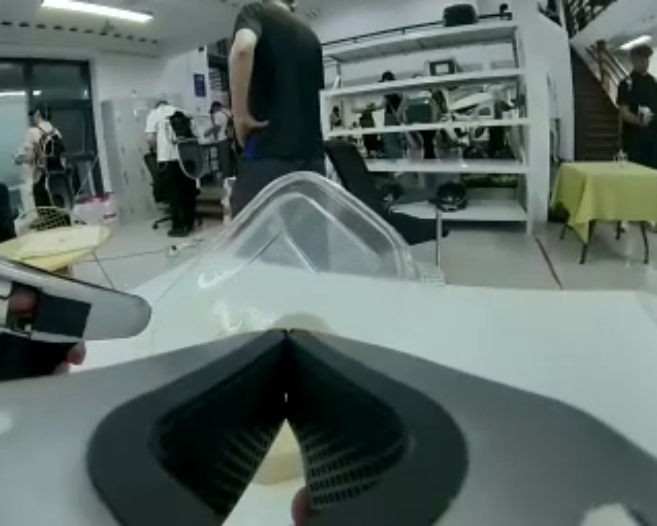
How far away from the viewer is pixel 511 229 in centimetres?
289.6

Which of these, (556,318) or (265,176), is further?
(265,176)

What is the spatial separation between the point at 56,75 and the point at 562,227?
22.440 feet

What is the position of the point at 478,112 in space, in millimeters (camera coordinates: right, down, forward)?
(1410, -1304, 2510)

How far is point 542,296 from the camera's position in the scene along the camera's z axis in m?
0.429

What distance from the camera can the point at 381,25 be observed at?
20.421 ft

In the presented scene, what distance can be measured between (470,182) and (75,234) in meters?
3.595

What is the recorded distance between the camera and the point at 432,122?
2.678 m

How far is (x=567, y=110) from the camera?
4.093m

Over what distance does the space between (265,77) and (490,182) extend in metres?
3.069

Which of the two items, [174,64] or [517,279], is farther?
[174,64]

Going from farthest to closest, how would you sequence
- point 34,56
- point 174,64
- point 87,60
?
1. point 174,64
2. point 87,60
3. point 34,56

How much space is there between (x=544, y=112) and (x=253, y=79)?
301.8cm

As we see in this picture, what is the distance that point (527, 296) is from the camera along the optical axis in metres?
0.436

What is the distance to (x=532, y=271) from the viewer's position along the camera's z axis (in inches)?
84.86

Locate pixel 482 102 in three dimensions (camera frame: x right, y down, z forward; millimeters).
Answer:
(1435, -1375, 2441)

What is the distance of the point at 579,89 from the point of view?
156.76 inches

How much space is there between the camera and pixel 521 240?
2651 mm

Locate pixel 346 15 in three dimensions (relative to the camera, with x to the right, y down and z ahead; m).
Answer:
(0.597, -6.137, 6.261)

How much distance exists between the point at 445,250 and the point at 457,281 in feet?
1.754

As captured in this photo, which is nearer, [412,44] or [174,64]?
[412,44]

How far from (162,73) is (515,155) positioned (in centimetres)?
553.8

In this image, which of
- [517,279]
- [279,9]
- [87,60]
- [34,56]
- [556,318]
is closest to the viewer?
[556,318]
